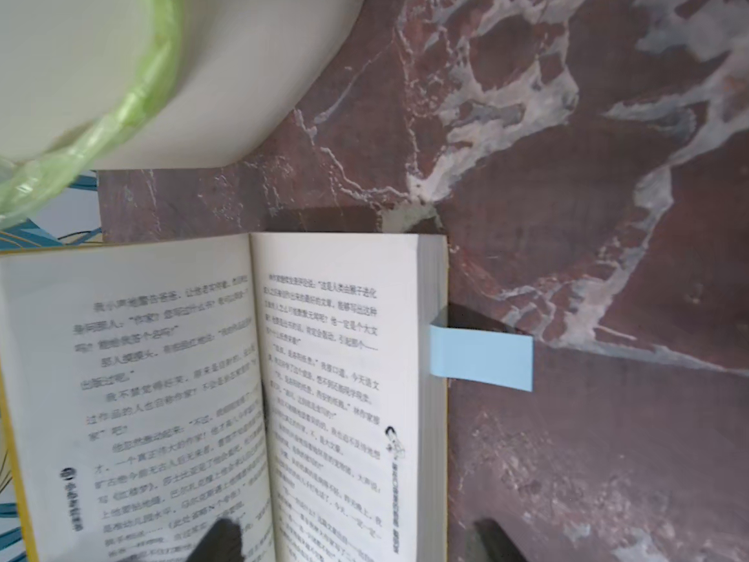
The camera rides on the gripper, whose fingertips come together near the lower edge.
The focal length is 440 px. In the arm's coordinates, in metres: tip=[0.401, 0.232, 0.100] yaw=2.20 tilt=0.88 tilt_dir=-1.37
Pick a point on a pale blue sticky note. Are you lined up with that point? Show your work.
Pale blue sticky note: at (481, 357)
Spot straight below the gripper: (539, 421)
Gap right in the image ≈ -0.022 m
Gap up in the image ≈ 0.017 m
Image right, in the arm's axes = (cos(yaw), sin(yaw)) = (cos(2.20), sin(2.20)) = (-0.589, 0.808)
Image up, in the arm's axes = (-sin(yaw), cos(yaw)) = (-0.808, -0.589)
Move = gap right * image right + gap up * image up = -0.022 * (-0.589, 0.808) + 0.017 * (-0.808, -0.589) = (-0.001, -0.028) m
Goal = tip + move = (0.401, 0.232) + (-0.001, -0.028) = (0.400, 0.204) m
Distance to move = sqrt((-0.001)^2 + (-0.028)^2) = 0.028 m
Lined up (within 0.02 m)? 0.028 >= 0.02, so no
